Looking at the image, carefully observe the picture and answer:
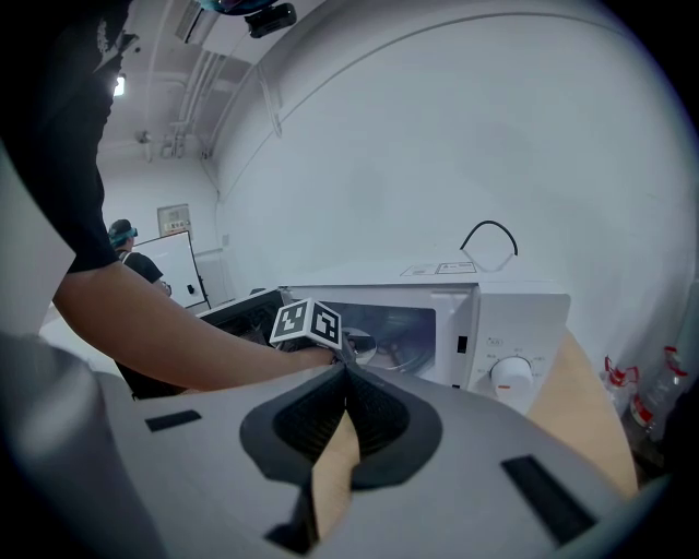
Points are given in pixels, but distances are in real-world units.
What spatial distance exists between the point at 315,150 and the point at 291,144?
25.1cm

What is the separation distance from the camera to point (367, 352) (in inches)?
12.14

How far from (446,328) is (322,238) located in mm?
868

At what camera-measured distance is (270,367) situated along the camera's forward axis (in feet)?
0.545

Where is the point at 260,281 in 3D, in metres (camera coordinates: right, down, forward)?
(-0.909, 0.013, 1.555)

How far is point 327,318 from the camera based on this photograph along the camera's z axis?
0.238m

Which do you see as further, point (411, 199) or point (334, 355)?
point (411, 199)

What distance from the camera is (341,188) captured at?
772mm

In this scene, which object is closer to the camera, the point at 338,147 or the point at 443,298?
the point at 443,298

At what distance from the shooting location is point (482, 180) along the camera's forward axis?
0.443 m

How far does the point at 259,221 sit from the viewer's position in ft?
4.205

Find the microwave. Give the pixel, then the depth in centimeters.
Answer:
(481, 318), 11.0 centimeters

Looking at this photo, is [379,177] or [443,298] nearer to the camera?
[443,298]

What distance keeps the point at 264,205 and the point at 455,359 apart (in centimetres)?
147.0

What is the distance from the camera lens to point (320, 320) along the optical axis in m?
0.225

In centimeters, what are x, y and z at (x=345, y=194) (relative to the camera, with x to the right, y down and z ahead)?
(-2.1, -42.6, 76.9)

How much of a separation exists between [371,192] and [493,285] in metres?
0.706

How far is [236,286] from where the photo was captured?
2.030 m
